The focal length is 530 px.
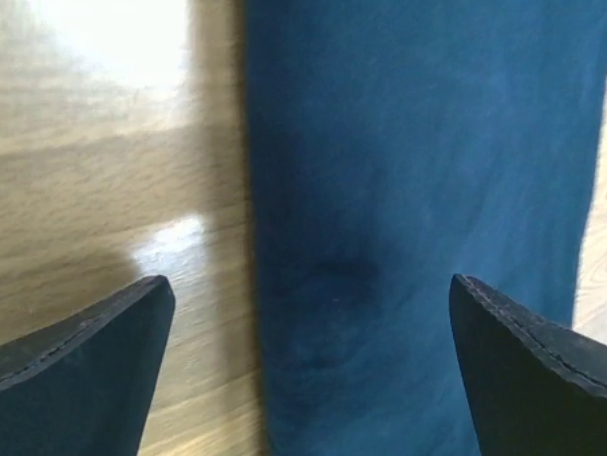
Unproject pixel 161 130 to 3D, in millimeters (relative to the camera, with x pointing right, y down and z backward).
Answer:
(-40, -28, -151)

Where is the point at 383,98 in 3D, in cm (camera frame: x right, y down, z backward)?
(2.6, -4.2, -16.7)

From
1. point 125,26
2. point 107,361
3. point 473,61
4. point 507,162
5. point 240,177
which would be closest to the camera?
point 107,361

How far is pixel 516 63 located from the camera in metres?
0.215

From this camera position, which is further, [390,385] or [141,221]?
[390,385]

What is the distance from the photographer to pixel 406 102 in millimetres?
174

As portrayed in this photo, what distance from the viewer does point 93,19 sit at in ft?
0.433

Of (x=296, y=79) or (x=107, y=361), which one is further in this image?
(x=296, y=79)

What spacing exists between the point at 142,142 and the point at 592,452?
12.8 centimetres

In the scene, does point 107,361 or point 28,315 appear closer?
point 107,361

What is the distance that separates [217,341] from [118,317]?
0.074 m

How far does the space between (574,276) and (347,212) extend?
205 mm

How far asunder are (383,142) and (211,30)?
64 millimetres

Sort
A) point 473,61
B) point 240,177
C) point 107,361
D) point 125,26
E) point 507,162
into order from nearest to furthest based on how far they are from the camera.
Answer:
1. point 107,361
2. point 125,26
3. point 240,177
4. point 473,61
5. point 507,162

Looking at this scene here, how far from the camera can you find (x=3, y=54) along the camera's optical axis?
12.3 cm

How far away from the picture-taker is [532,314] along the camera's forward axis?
0.343 feet

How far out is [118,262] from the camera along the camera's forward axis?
155 mm

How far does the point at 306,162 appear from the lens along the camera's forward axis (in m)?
0.159

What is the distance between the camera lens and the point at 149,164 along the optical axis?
0.152 m

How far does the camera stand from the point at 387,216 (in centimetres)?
18.0

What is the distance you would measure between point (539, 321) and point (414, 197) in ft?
0.298

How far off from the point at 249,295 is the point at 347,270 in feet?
0.124

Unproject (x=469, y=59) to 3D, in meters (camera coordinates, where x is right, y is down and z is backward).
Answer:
(0.062, -0.063, -0.192)
